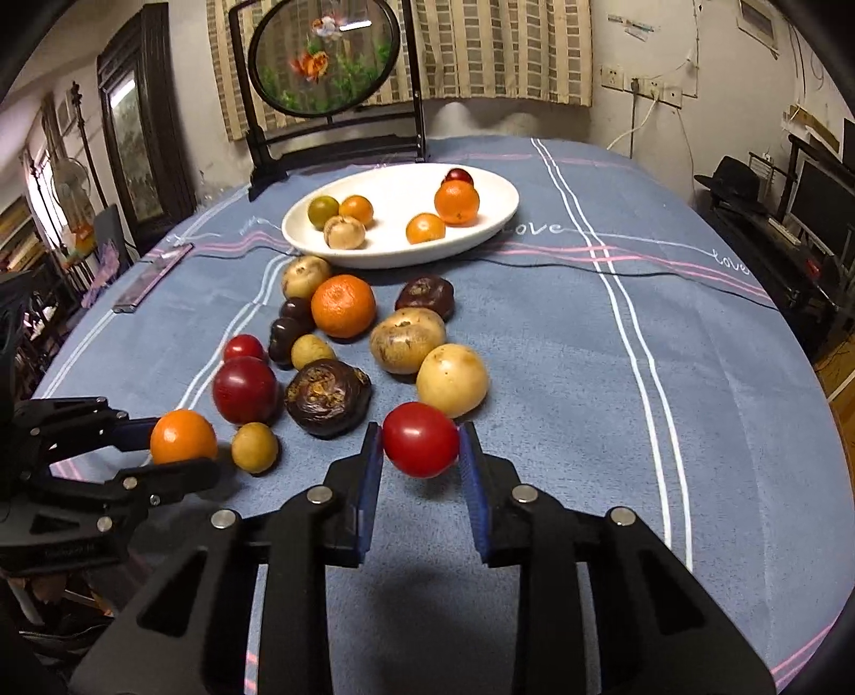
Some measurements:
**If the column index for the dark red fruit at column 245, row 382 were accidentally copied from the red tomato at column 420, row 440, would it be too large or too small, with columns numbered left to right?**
Too large.

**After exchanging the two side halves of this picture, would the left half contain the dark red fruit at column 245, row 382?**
No.

